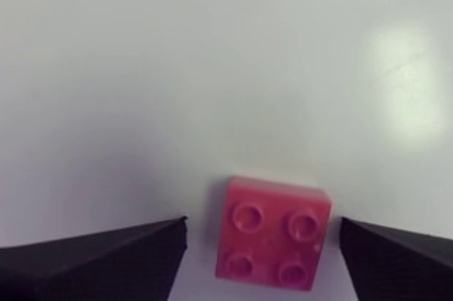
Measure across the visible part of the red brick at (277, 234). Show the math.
True size ~ 3.2 cm
Edge pixels: (219, 225), (323, 242)
Size in pixels = sqrt((323 - 219)**2 + (242 - 225)**2) = 105 px
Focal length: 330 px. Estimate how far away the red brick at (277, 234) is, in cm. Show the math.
Depth = focal length * true size / size in pixels = 330 * 3.2 / 105 = 10.1 cm
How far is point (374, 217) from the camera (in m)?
0.12
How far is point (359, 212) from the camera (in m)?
0.12
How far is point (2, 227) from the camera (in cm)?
11.9
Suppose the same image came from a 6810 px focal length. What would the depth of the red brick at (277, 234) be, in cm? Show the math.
Depth = focal length * true size / size in pixels = 6810 * 3.2 / 105 = 207.5 cm
